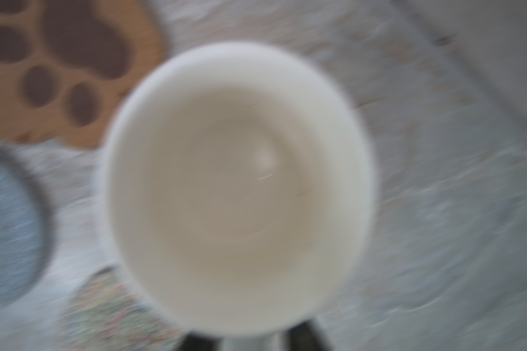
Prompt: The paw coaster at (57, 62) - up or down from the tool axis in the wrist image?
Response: up

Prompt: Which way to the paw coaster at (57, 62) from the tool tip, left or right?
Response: left

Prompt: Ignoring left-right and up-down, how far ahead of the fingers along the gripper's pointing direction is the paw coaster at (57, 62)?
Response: 8.8cm

